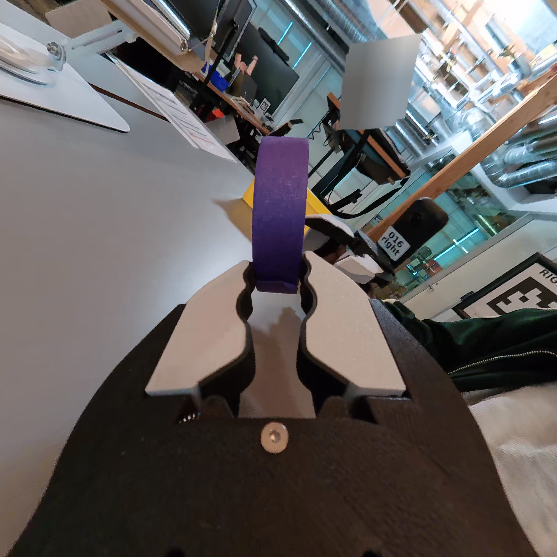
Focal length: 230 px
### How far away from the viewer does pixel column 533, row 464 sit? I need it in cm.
Roughly 23.0 cm

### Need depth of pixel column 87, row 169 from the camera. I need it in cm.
Roughly 23.6 cm

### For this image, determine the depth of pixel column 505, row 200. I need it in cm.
Roughly 350.8 cm

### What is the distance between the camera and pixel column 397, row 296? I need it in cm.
Roughly 430.8 cm

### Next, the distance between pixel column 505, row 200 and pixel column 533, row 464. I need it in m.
Roughly 4.745 m

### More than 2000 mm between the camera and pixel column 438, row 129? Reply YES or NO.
YES

